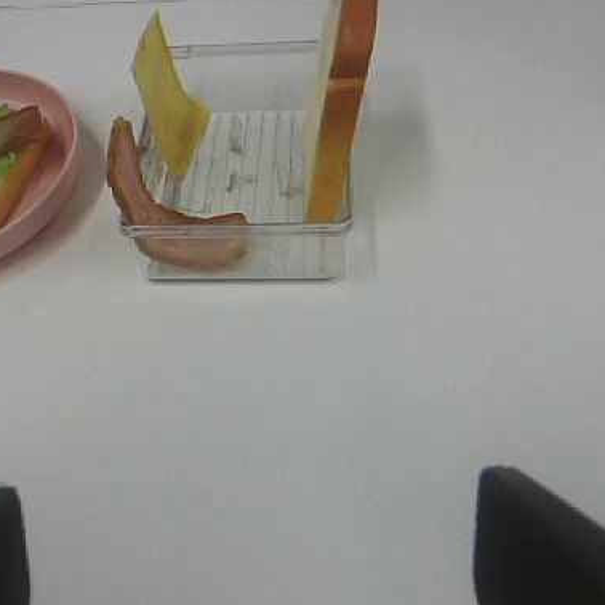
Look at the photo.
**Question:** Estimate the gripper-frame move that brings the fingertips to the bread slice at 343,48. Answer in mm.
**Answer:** Right 62 mm / up 58 mm / forward 338 mm.

